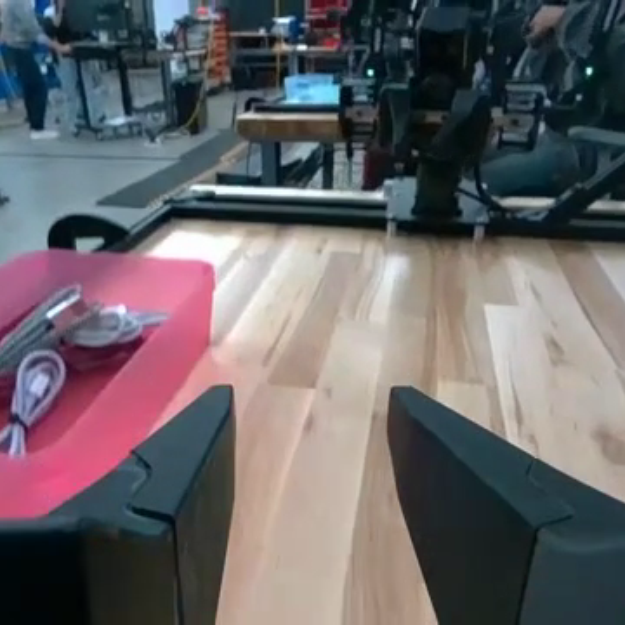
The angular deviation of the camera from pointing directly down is 64 degrees.
